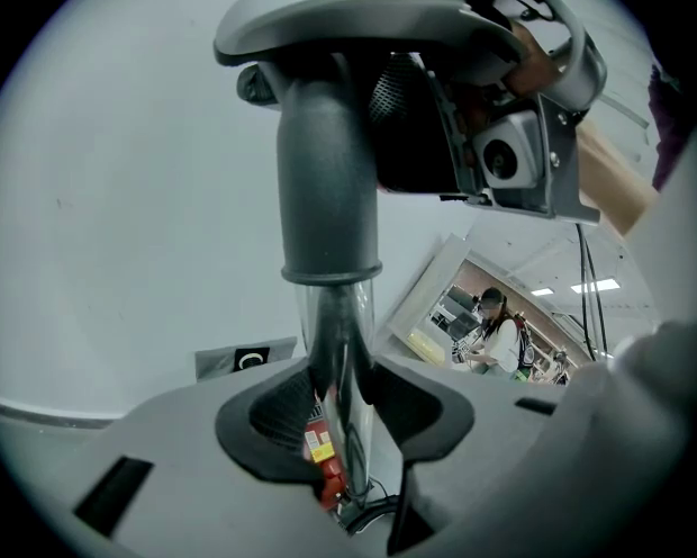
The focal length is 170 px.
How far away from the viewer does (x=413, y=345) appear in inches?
32.75

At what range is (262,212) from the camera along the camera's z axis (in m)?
0.228

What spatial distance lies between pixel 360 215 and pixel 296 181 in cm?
3.2

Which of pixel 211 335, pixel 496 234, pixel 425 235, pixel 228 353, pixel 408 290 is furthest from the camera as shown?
pixel 496 234

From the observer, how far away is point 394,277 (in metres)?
0.727

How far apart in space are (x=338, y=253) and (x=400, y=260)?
0.649 meters

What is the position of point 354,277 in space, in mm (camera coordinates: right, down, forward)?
(3, -1, 78)

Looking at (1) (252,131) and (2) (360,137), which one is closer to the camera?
(2) (360,137)

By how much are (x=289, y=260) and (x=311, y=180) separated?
1.49 inches

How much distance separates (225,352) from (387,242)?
1.755 feet

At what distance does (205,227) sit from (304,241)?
211mm

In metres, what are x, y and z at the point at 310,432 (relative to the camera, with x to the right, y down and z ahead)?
(-0.069, 0.284, 0.246)

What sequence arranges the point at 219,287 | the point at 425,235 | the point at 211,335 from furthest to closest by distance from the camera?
the point at 425,235, the point at 211,335, the point at 219,287

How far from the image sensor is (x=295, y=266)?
7.7cm

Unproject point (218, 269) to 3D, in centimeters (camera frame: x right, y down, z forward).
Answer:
(-20.2, -1.5, 22.6)

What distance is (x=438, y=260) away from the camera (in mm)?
857

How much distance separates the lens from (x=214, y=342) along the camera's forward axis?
11.25 inches

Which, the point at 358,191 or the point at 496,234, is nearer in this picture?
the point at 358,191

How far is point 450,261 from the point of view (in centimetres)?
81.8

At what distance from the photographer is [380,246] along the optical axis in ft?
1.687

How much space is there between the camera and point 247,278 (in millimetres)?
273

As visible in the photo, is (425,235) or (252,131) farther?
(425,235)

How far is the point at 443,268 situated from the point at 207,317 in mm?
972
